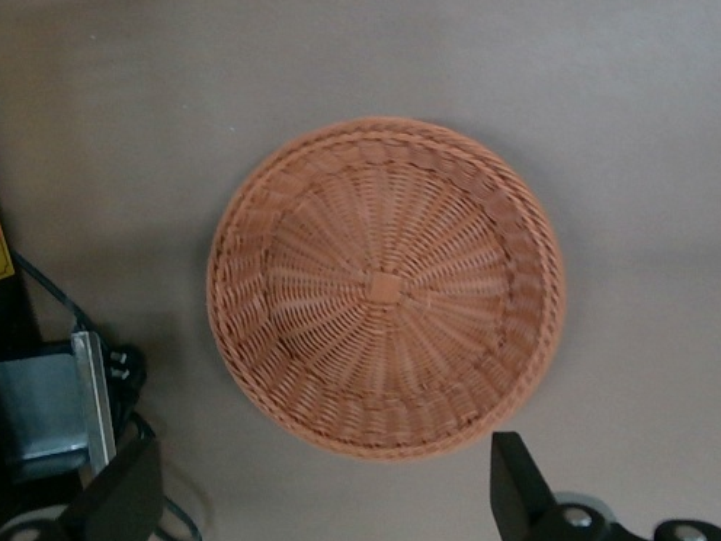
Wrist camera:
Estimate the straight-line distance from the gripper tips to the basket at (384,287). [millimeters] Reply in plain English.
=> From the fingertips, the distance to the basket at (384,287) comes to 337 mm.
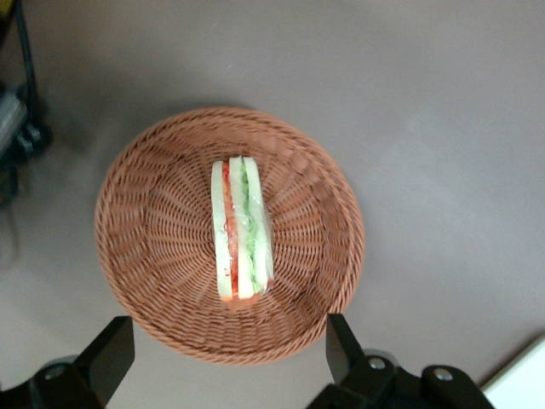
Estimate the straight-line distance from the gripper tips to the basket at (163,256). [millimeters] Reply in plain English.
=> From the fingertips, the distance to the basket at (163,256) comes to 273 mm.
